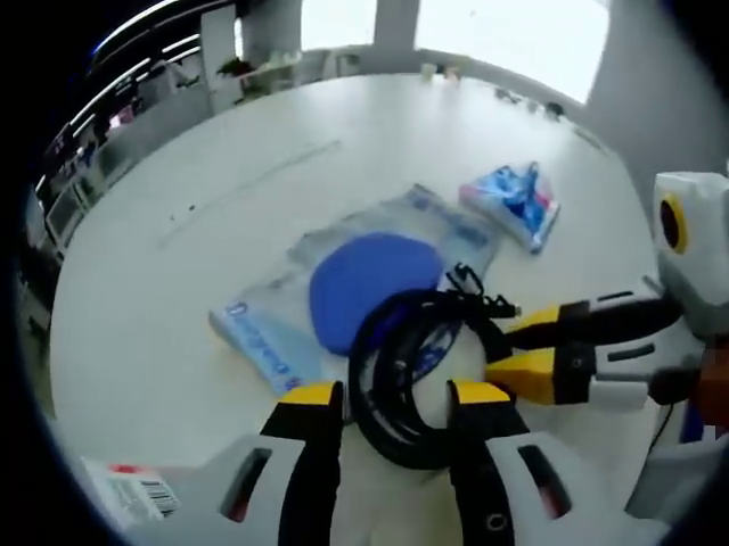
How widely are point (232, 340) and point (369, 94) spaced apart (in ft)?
2.24

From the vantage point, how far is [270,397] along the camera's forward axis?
0.423 feet

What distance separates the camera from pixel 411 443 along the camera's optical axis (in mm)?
110

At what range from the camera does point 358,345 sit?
135 millimetres

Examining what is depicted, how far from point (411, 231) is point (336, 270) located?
0.246 ft

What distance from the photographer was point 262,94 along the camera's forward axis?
8.308ft

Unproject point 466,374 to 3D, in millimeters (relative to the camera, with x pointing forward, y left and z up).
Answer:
(148, -52, -63)

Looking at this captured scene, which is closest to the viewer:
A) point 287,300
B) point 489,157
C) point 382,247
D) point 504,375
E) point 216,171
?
point 504,375

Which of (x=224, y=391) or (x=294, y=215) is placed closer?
(x=224, y=391)

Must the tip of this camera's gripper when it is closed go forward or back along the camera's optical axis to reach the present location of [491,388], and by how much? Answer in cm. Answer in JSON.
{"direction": "back", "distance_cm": 3.3}

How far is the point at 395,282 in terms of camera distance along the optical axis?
17.2 centimetres

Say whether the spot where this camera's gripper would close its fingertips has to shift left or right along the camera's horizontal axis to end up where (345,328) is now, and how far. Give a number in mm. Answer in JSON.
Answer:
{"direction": "left", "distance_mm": 24}

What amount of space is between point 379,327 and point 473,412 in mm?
78

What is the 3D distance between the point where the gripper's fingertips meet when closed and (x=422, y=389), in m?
0.04

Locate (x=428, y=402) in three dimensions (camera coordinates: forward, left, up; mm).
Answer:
(137, -25, -76)

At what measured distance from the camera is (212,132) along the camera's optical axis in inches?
15.51

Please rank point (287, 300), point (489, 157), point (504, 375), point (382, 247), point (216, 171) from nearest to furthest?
point (504, 375) < point (287, 300) < point (382, 247) < point (216, 171) < point (489, 157)

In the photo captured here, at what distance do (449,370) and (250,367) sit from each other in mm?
135

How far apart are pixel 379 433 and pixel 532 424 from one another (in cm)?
10.9

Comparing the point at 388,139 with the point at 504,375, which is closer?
the point at 504,375

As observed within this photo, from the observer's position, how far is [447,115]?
0.45m

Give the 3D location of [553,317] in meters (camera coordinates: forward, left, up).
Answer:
(0.127, -0.105, -0.024)

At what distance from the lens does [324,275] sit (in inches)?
6.60

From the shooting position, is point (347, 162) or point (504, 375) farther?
point (347, 162)

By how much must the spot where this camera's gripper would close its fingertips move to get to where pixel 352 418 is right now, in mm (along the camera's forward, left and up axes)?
(0, 18, -30)

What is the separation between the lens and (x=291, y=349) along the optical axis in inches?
5.41

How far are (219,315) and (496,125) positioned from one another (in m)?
0.64
